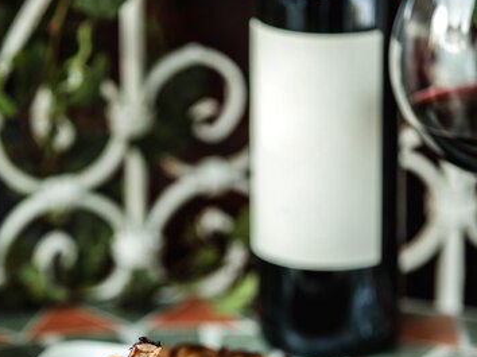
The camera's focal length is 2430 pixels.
In the real world, how long is the blank white bottle label at (315,148)? Answer in centimeters. Roughly is fine. Digits only.
12
Find the depth of the blank white bottle label at (315,148). Answer in centimeters. Roughly is fine. Digits only.
127
